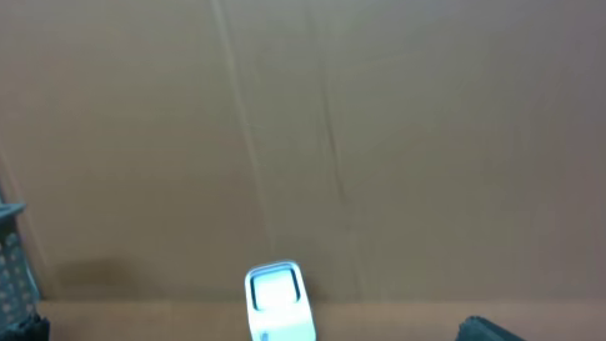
Of the spot at x=149, y=290 and the scanner at x=279, y=310, the lower depth value goes to the scanner at x=279, y=310.
The camera sees the brown cardboard wall at x=366, y=114 at a depth of 60.2 cm.
The distance between the lens and the spot at x=210, y=284 is 77.7 cm.
Seen from the camera, of the spot at x=18, y=0 and the spot at x=315, y=336 the further one is the spot at x=18, y=0.
Looking at the spot at x=531, y=6 and the spot at x=253, y=169, what sits nearer the lens is the spot at x=531, y=6.
